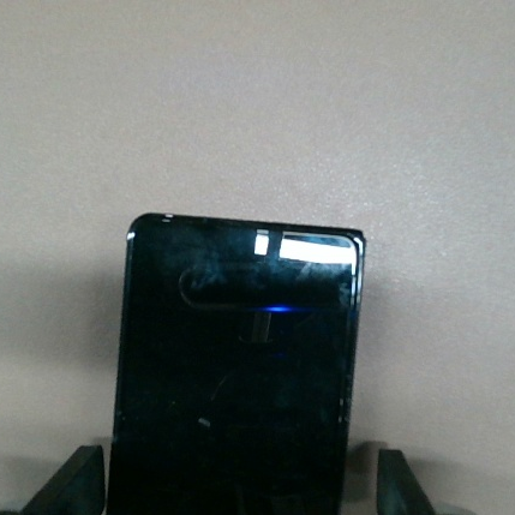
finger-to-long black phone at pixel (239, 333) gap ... 2.4 inches
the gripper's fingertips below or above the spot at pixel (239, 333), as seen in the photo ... below
